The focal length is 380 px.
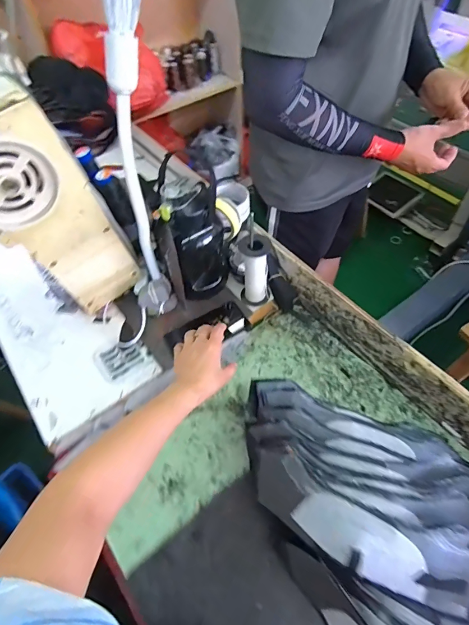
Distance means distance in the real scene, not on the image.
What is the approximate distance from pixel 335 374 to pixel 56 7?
152.2 cm

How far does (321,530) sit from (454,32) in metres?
1.958

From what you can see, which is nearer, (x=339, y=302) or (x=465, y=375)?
(x=339, y=302)

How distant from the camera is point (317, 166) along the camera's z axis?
0.792 m

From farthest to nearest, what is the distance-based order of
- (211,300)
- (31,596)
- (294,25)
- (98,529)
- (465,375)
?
(465,375) > (211,300) > (294,25) > (98,529) > (31,596)

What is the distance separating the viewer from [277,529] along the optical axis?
0.514m

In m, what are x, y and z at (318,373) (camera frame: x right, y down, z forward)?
(0.157, 0.114, 0.701)

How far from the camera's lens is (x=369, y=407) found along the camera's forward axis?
2.157ft

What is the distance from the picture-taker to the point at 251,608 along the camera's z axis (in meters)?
0.479

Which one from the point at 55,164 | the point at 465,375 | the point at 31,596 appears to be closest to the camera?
the point at 31,596

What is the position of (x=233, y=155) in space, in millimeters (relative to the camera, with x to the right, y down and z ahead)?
(-4, -835, 2008)

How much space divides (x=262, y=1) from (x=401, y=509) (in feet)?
2.229

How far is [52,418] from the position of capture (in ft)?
2.102

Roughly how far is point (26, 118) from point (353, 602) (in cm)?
66.1

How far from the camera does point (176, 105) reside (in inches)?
71.34

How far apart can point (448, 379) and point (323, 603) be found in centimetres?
35.2

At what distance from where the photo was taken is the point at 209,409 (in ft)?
2.189

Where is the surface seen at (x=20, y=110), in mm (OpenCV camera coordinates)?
(-245, -231, 432)

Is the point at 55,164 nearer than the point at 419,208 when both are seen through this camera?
Yes

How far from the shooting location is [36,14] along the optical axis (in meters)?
1.247

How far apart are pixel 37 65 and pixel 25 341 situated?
105.0 centimetres

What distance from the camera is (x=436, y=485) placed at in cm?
47.4

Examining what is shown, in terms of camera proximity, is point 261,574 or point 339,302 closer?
point 261,574
